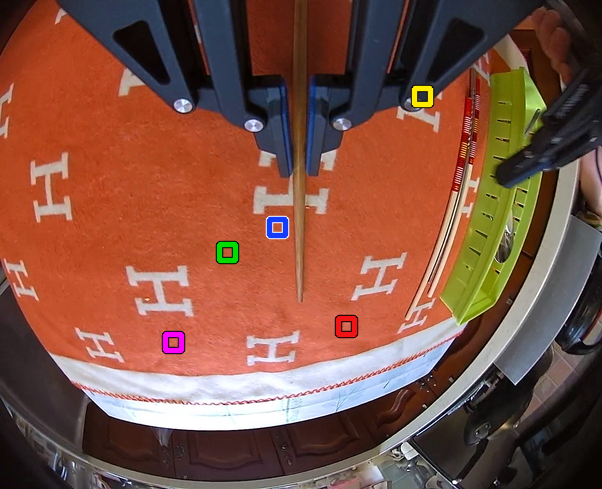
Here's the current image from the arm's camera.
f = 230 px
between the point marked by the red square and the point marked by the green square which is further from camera the point marked by the red square
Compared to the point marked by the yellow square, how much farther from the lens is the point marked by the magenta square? 3.7 inches
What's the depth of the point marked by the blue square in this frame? 5.6 inches
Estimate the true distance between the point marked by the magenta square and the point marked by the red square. 6.2 inches
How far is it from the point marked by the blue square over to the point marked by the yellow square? 4.3 inches
